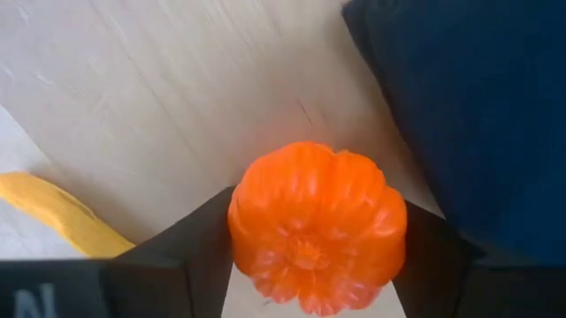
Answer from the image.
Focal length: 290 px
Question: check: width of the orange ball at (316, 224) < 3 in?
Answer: yes

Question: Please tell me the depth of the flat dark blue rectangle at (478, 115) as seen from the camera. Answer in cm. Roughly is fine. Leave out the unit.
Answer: 8

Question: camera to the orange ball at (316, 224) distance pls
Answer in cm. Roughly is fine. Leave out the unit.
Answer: 7

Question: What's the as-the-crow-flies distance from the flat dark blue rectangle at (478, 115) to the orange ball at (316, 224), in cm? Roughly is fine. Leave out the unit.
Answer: 6

